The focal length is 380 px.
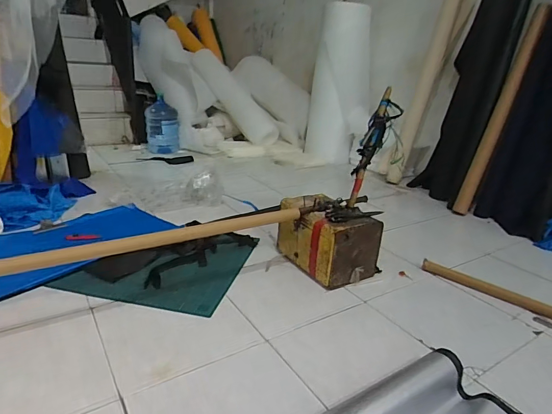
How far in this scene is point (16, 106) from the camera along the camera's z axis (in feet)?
5.427

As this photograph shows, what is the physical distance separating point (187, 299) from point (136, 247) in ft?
1.396

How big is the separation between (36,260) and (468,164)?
1.899 m

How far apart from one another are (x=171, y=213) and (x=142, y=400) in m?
1.170

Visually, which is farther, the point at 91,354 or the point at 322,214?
the point at 322,214

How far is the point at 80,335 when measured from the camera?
105.5 centimetres

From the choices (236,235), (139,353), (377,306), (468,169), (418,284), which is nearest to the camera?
(139,353)

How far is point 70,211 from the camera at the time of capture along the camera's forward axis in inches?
73.06

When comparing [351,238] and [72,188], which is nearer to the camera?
[351,238]

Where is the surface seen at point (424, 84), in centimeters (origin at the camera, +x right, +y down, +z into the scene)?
(86.8, -71.4, 221.0)

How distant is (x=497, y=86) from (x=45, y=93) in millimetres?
2246

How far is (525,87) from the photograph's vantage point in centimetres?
164.9

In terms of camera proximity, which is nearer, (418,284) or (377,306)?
(377,306)

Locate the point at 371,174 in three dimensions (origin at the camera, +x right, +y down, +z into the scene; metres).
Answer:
(0.608, -0.209, 2.405)

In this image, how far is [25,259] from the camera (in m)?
1.361

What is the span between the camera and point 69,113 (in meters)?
2.072

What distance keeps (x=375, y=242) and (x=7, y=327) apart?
1151 millimetres

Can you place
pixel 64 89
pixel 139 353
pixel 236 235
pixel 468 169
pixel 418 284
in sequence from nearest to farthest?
pixel 139 353 < pixel 418 284 < pixel 236 235 < pixel 468 169 < pixel 64 89

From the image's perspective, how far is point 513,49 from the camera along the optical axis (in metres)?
1.711

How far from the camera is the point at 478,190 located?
6.038 feet

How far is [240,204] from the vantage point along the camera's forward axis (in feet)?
6.426

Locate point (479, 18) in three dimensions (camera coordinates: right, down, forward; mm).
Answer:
(1026, -952, 1905)

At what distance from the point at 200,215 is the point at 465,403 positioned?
4.444 ft
